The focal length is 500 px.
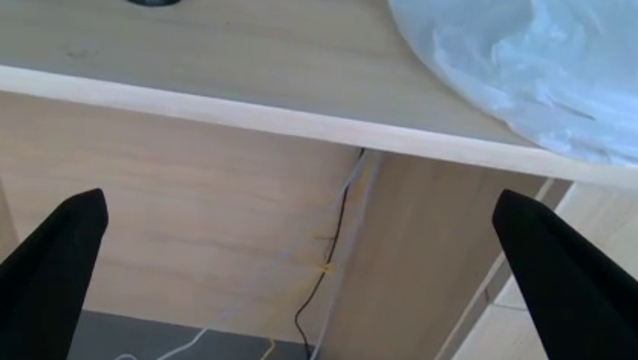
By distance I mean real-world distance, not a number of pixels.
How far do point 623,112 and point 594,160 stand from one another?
2.9 centimetres

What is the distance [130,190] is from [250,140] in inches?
10.90

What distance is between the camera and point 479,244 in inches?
17.92

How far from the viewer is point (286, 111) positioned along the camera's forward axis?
306mm

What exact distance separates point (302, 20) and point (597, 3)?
22.2 cm

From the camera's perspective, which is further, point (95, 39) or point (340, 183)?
point (340, 183)

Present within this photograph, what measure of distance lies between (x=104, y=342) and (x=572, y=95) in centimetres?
116.9

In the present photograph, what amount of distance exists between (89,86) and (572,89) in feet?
0.933

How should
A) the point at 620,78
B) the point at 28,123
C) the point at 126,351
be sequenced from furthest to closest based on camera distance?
1. the point at 126,351
2. the point at 28,123
3. the point at 620,78

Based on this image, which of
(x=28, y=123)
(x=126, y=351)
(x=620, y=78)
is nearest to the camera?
(x=620, y=78)

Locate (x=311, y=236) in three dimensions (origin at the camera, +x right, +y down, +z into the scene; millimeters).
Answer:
(-14, 118, 1041)

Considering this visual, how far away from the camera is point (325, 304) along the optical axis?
1156mm

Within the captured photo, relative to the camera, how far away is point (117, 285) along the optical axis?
1.166 meters

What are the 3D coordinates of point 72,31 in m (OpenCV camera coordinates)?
(-0.174, -0.105, 0.354)

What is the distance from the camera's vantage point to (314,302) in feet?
3.773

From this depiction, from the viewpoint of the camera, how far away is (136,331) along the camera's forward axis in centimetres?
119.9

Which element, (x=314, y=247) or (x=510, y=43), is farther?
(x=314, y=247)

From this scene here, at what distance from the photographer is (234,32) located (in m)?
0.399

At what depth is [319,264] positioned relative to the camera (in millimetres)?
1086

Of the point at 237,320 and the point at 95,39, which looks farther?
the point at 237,320

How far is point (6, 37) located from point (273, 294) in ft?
2.983

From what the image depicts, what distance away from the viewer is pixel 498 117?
0.335 meters

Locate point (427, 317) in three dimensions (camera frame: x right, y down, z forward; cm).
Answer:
(11.6, 14.8, 54.4)
